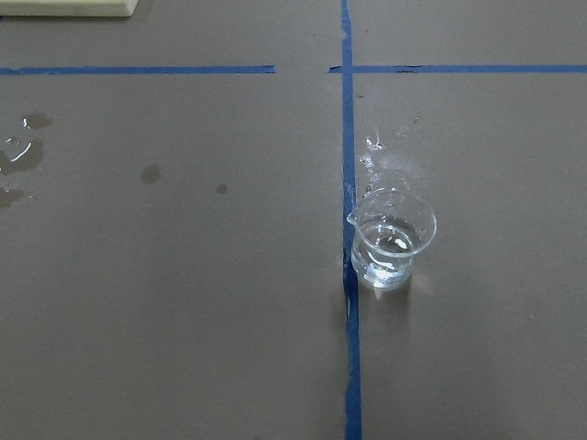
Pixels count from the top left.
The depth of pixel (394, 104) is 0.389m.
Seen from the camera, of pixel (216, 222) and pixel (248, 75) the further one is pixel (248, 75).
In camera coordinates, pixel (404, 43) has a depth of 0.431m.
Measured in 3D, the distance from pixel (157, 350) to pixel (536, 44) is 0.447m.
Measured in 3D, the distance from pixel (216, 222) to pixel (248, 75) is 0.166m.
